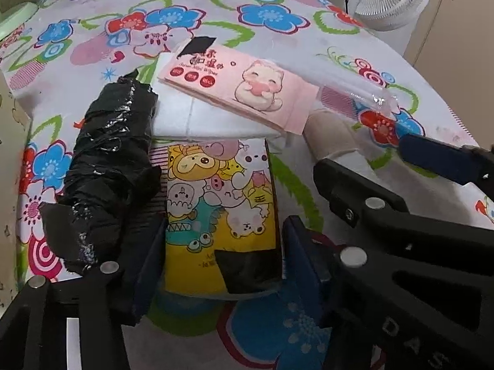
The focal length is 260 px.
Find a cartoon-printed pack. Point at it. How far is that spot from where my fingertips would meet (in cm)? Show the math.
Where the fingertips would meet: at (224, 219), depth: about 13.1 cm
Cartoon-printed pack: at (223, 242), depth: about 9.9 cm
Ahead = object depth - fingertip depth = 9.9 - 13.1 = -3.2 cm
Right of the fingertips: about 0.0 cm
Down from the fingertips: about 0.1 cm
Distance = sqrt(ahead^2 + right^2 + down^2) = sqrt((-3.2)^2 + 0.0^2 + 0.1^2) = 3.2 cm
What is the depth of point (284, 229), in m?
0.106
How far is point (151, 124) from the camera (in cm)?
14.7
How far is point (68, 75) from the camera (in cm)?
20.6
